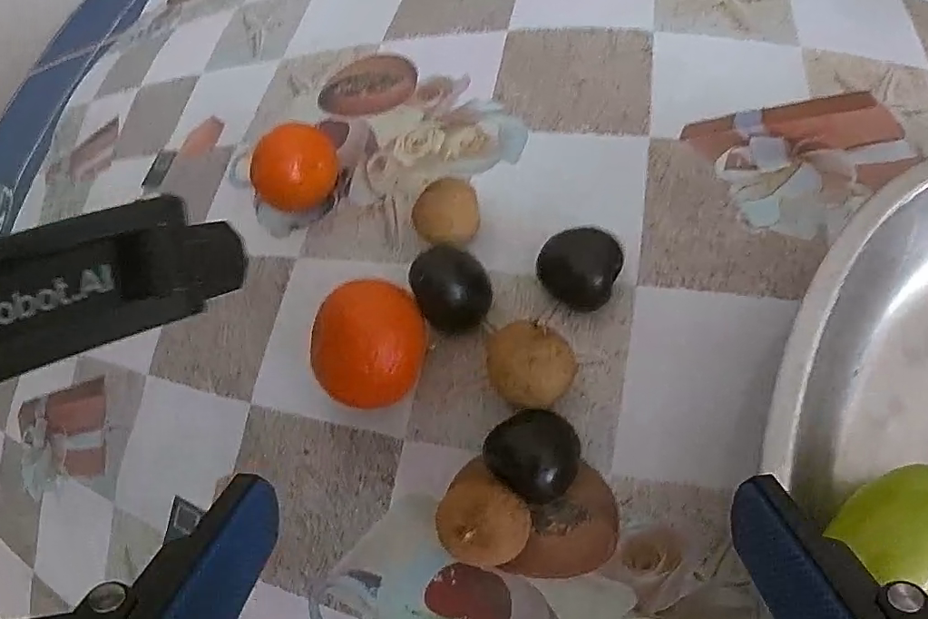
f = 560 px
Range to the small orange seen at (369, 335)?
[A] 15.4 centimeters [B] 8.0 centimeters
A
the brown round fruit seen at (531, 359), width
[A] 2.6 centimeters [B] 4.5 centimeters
A
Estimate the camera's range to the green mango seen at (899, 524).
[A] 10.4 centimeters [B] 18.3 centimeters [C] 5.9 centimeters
A
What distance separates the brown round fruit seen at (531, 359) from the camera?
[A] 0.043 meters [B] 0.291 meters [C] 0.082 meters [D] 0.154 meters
D
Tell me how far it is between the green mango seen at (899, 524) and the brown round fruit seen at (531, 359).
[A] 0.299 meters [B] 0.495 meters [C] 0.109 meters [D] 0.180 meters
C
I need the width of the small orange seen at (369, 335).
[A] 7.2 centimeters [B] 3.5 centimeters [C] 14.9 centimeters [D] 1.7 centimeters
B
